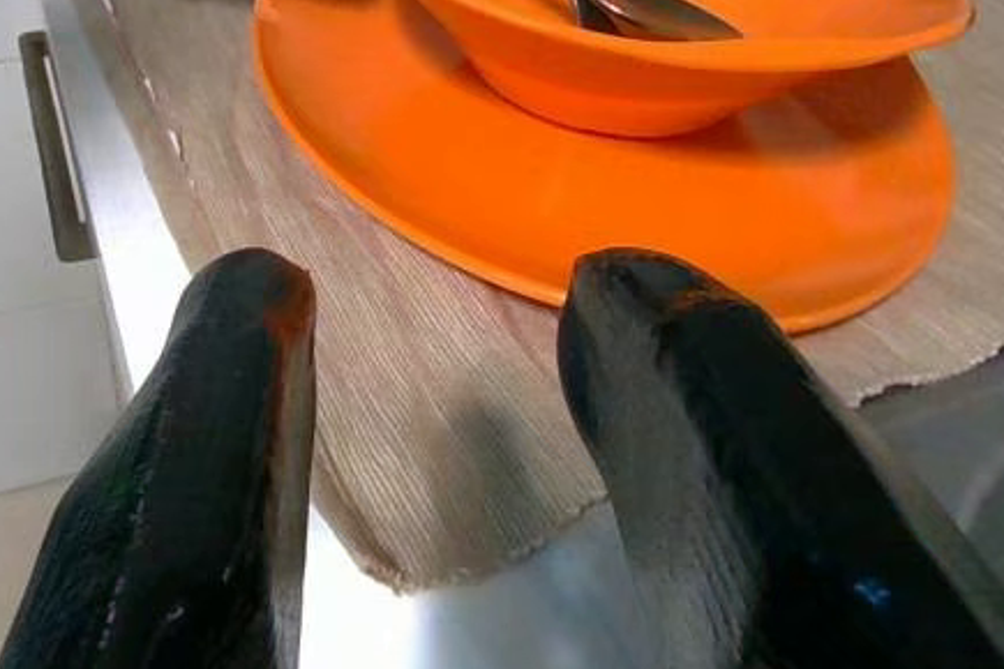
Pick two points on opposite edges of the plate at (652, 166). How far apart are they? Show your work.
True size ≈ 19.1 cm
Opposite edges: (264, 88), (945, 226)
Size in the image = √((945 - 264)² + (226 - 88)²) = 695 px
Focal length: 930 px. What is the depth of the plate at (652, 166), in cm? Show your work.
Distance = focal length × true size / size in the image = 930 × 19.1 / 695 = 25.6 cm
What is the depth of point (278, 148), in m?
0.275
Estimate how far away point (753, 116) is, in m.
0.289
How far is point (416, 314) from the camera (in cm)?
20.9
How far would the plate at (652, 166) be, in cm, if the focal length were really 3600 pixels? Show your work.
Distance = focal length × true size / size in the image = 3600 × 19.1 / 695 = 98.9 cm
